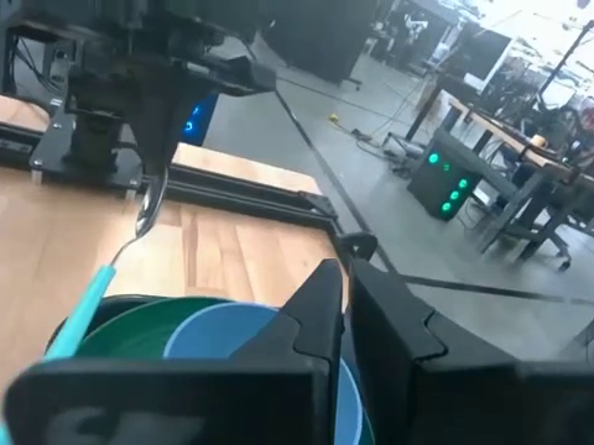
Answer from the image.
[INFO] depth of the surface at (x=155, y=328): 0.4m
[INFO] depth of the surface at (x=259, y=108): 3.7m
[INFO] depth of the surface at (x=282, y=161): 3.0m
[INFO] depth of the surface at (x=516, y=252): 3.4m
[INFO] depth of the surface at (x=491, y=73): 3.6m
[INFO] depth of the surface at (x=494, y=145): 3.4m
